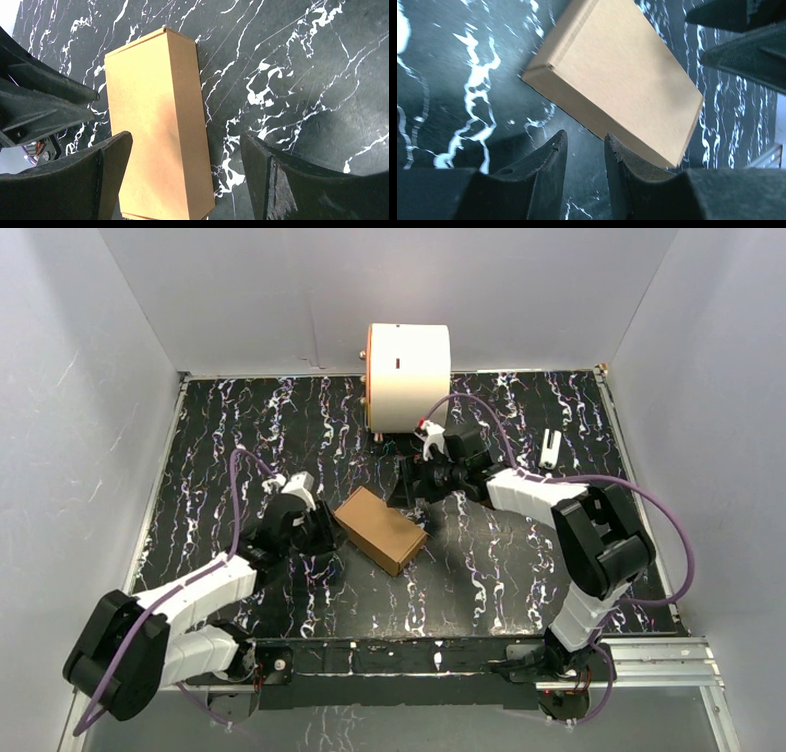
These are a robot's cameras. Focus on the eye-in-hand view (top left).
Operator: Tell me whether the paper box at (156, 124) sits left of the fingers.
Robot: yes
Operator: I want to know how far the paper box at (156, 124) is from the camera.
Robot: 185 millimeters
